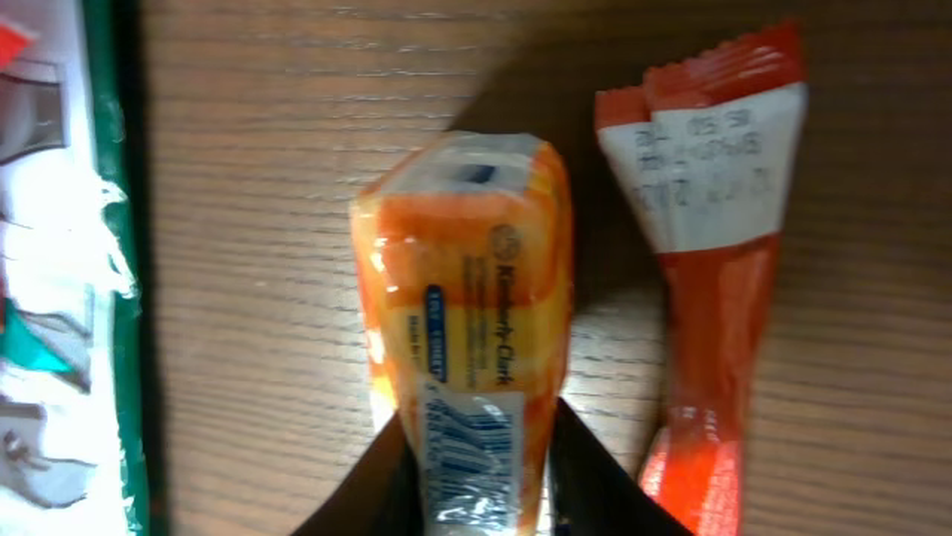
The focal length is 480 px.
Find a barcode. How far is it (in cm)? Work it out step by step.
Position in the image: (470, 422)
Opposite edges: (423, 457), (521, 459)
Span in pixels = √((521 − 423)² + (459 − 457)²) = 98 px
Physical span ≈ 1.5 cm
Depth = focal length × physical span / span in pixels = 480 × 1.5 / 98 = 7.3 cm
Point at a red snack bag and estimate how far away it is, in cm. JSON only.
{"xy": [699, 131], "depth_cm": 7.9}
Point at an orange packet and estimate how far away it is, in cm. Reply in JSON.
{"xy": [461, 222], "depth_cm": 6.3}
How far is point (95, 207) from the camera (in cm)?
11.4
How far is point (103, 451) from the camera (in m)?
0.135
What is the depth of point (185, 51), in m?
0.108
